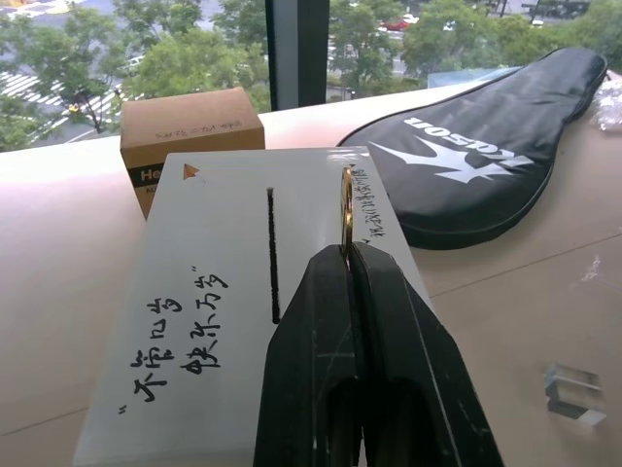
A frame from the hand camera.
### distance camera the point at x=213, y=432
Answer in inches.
Approx. 3.3 in.

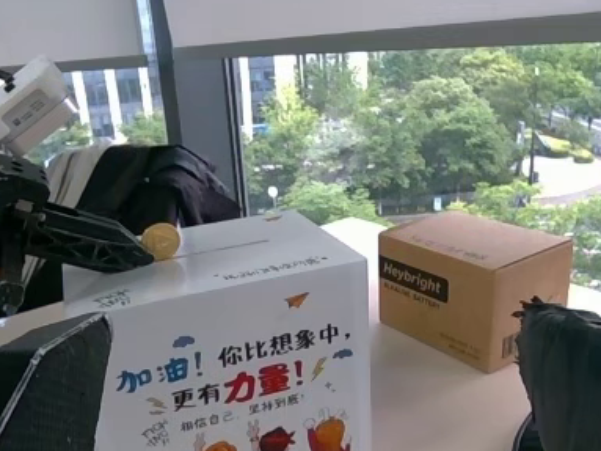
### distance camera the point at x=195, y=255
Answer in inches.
Approx. 13.7 in.

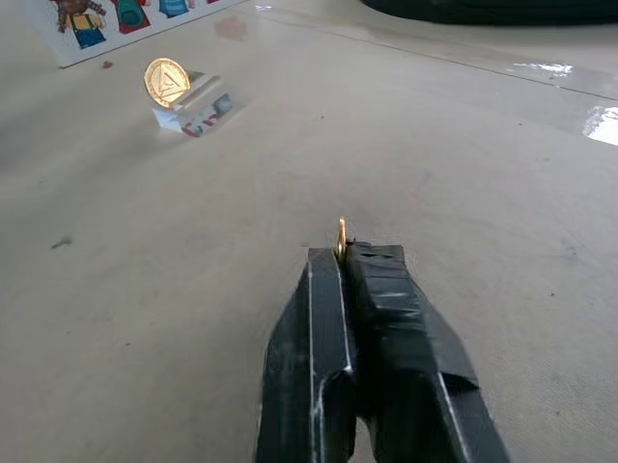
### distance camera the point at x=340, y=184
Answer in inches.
Approx. 6.1 in.

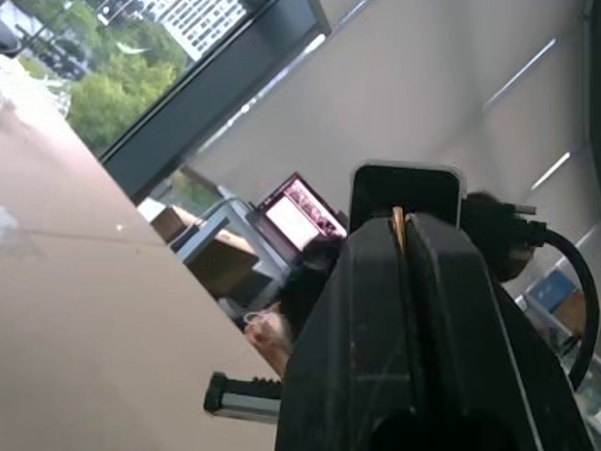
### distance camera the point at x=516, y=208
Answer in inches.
Approx. 8.1 in.

